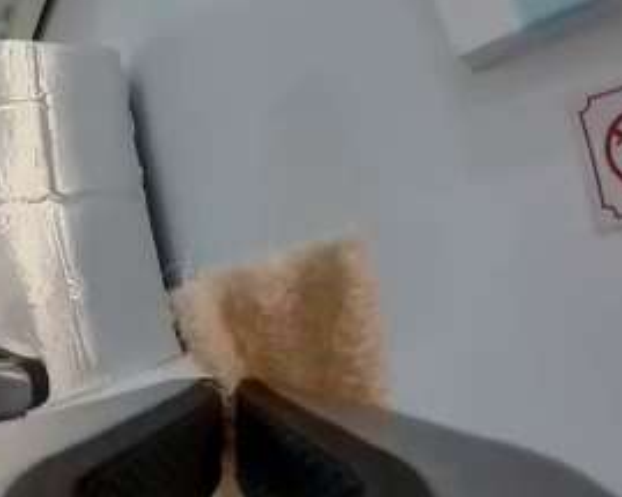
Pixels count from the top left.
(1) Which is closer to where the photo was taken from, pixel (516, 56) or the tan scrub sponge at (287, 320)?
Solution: tan scrub sponge at (287, 320)
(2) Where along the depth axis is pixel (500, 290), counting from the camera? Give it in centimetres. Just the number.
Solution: 35.3
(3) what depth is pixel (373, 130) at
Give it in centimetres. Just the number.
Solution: 39.4
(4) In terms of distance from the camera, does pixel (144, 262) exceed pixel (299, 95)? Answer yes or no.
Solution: Yes
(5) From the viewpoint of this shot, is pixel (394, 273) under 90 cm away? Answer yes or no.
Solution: Yes
